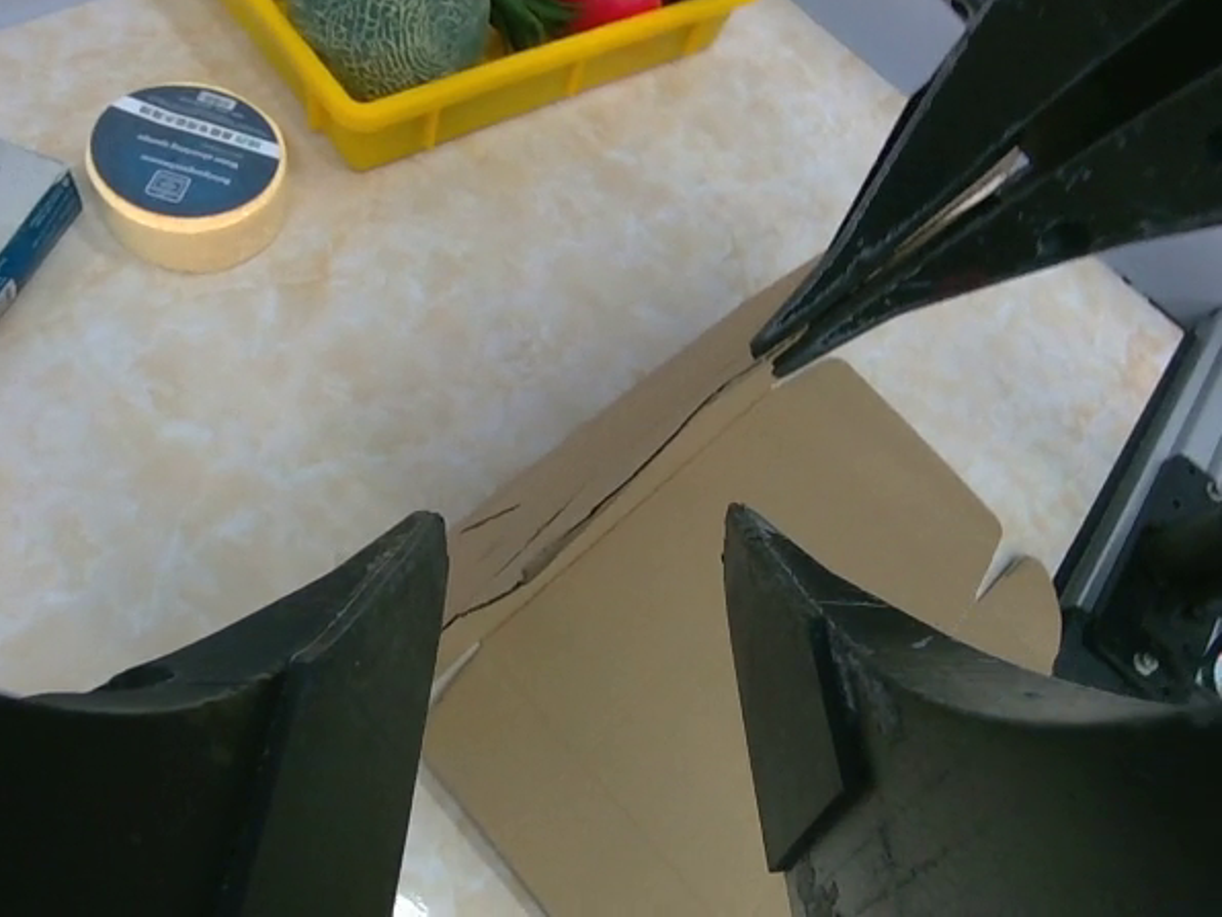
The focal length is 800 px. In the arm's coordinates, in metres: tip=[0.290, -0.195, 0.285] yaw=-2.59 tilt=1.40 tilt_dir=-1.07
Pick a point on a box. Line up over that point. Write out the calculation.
Box: at (587, 737)
Going straight down, the gripper lands at: (444, 740)
Gap right in the picture ≈ 0.070 m
Gap up in the picture ≈ 0.004 m
Picture right, in the arm's axes = (cos(yaw), sin(yaw)) = (cos(-2.59), sin(-2.59)) = (-0.852, -0.524)
Picture up, in the arm's axes = (-sin(yaw), cos(yaw)) = (0.524, -0.852)
Move = gap right * picture right + gap up * picture up = 0.070 * (-0.852, -0.524) + 0.004 * (0.524, -0.852) = (-0.058, -0.040) m
Goal = tip + move = (0.290, -0.195) + (-0.058, -0.040) = (0.232, -0.235) m
Distance to move = sqrt((-0.058)^2 + (-0.040)^2) = 0.070 m
Lined up already (within 0.02 m)? 0.070 >= 0.02, so no
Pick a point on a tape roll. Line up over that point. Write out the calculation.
Tape roll: at (185, 158)
Going straight down, the gripper lands at: (444, 740)
Gap right in the picture ≈ -0.171 m
Gap up in the picture ≈ 0.281 m
Picture right, in the arm's axes = (cos(yaw), sin(yaw)) = (cos(-2.59), sin(-2.59)) = (-0.852, -0.524)
Picture up, in the arm's axes = (-sin(yaw), cos(yaw)) = (0.524, -0.852)
Move = gap right * picture right + gap up * picture up = -0.171 * (-0.852, -0.524) + 0.281 * (0.524, -0.852) = (0.293, -0.150) m
Goal = tip + move = (0.290, -0.195) + (0.293, -0.150) = (0.583, -0.345) m
Distance to move = sqrt(0.293^2 + (-0.150)^2) = 0.329 m
Lined up already (within 0.02 m)? 0.329 >= 0.02, so no
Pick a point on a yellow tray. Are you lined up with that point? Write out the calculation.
Yellow tray: at (376, 132)
Going straight down, the gripper lands at: (444, 740)
Gap right in the picture ≈ -0.075 m
Gap up in the picture ≈ 0.333 m
Picture right, in the arm's axes = (cos(yaw), sin(yaw)) = (cos(-2.59), sin(-2.59)) = (-0.852, -0.524)
Picture up, in the arm's axes = (-sin(yaw), cos(yaw)) = (0.524, -0.852)
Move = gap right * picture right + gap up * picture up = -0.075 * (-0.852, -0.524) + 0.333 * (0.524, -0.852) = (0.238, -0.244) m
Goal = tip + move = (0.290, -0.195) + (0.238, -0.244) = (0.528, -0.439) m
Distance to move = sqrt(0.238^2 + (-0.244)^2) = 0.341 m
Lined up (within 0.02 m)? 0.341 >= 0.02, so no
